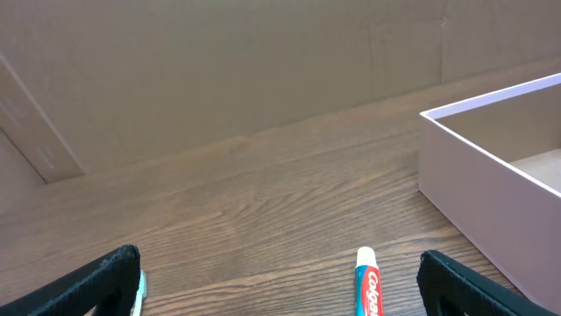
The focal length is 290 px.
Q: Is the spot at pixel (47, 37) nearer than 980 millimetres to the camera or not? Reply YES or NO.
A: YES
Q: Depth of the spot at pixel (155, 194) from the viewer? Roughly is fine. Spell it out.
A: four hundred ninety-one millimetres
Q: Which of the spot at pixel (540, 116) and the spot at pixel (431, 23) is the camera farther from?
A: the spot at pixel (431, 23)
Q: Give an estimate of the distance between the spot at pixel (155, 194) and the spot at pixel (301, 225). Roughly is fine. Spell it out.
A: two hundred eighty-three millimetres
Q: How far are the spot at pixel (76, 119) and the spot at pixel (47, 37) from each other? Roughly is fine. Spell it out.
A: one hundred fifty-four millimetres
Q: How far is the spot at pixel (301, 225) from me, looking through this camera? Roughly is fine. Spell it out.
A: three hundred forty-five millimetres
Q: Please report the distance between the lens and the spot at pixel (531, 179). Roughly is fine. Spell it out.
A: one hundred eighty-five millimetres
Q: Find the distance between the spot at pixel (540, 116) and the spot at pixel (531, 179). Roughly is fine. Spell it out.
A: two hundred two millimetres
